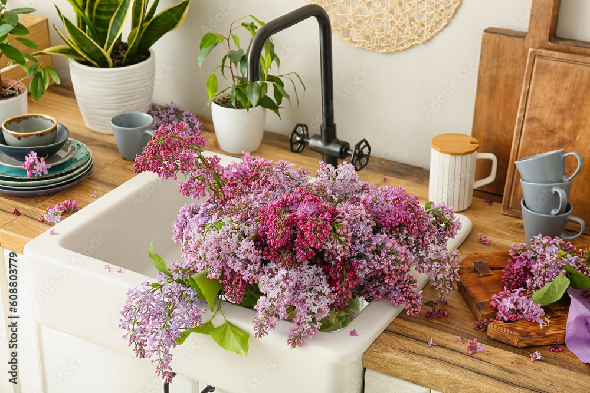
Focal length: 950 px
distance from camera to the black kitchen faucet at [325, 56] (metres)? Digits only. 1.81
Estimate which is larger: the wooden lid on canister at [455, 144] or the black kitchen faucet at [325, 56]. black kitchen faucet
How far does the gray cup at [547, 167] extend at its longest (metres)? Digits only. 0.11
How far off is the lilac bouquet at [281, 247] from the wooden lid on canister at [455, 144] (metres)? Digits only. 0.52
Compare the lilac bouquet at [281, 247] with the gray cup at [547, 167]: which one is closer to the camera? lilac bouquet
